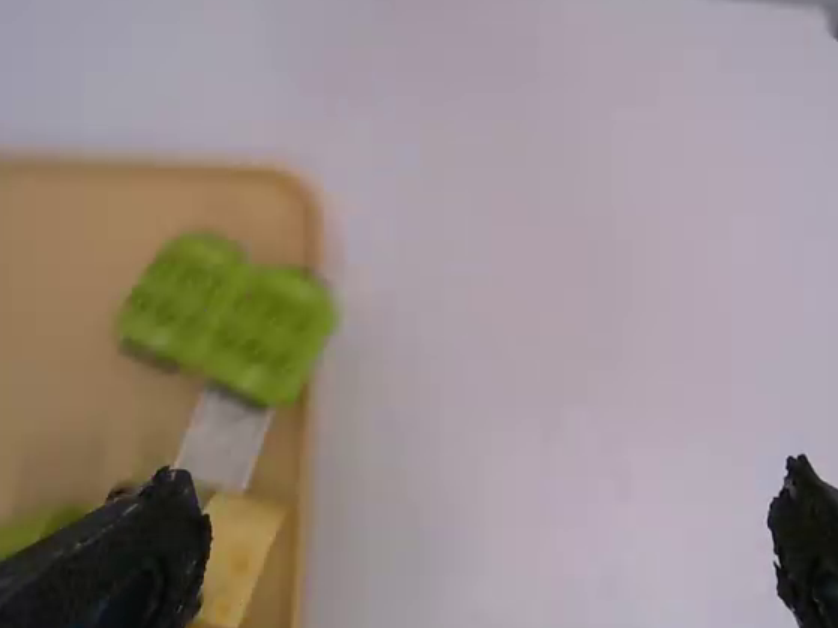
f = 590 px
Input: A scanner reads this picture one horizontal line at a time, beginning with the bottom line. Which of the green block @ (228, 316) or the yellow block @ (237, 559) does it reach first?
Output: The yellow block
Input: Would nudging the camera rightward bring the green block @ (228, 316) closer to the middle of the view?
Output: No
